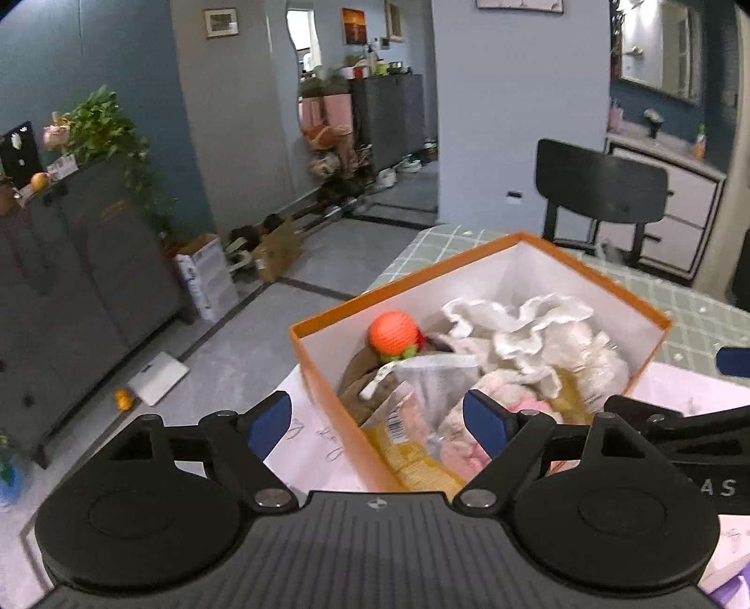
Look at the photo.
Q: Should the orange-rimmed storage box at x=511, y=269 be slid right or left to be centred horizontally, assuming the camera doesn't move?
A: left
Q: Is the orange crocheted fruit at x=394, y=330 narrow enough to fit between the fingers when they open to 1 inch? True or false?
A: false
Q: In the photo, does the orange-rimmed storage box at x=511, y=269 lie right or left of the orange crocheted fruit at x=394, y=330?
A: right
